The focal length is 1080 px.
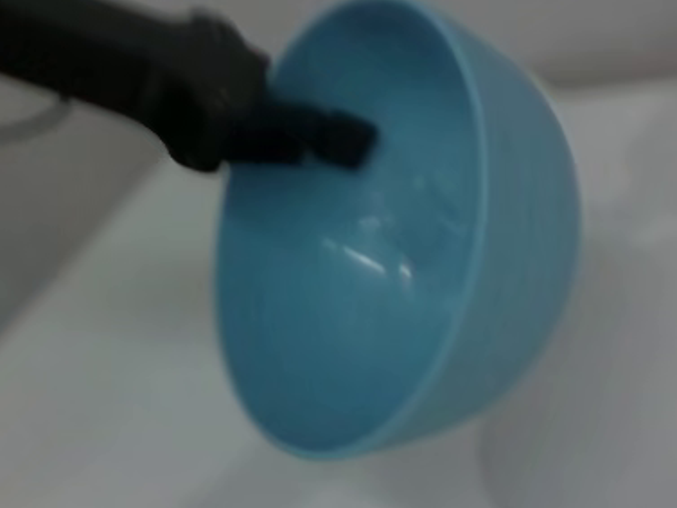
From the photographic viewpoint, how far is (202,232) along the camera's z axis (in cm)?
76.5

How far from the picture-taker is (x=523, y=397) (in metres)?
0.463

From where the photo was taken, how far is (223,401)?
1.943 ft

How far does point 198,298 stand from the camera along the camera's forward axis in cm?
69.5

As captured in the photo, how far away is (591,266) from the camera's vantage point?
504mm
